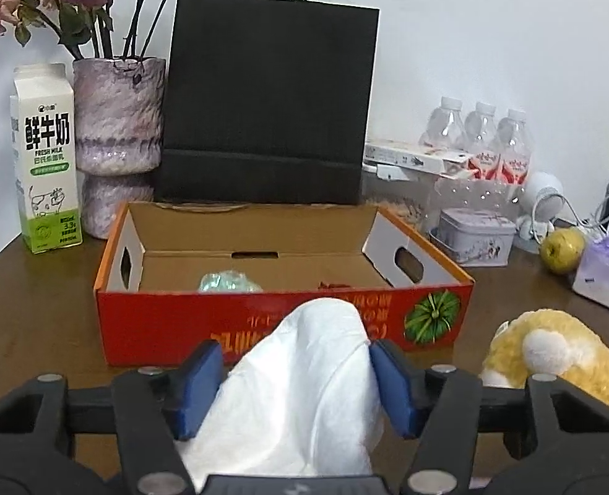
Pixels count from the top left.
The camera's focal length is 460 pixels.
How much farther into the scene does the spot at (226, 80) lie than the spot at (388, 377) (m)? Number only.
0.400
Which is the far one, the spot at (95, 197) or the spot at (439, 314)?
spot at (95, 197)
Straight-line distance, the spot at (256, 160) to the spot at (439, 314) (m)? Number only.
0.296
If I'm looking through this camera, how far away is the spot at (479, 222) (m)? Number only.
0.618
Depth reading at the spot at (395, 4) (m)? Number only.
0.612
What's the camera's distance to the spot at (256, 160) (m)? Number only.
0.567
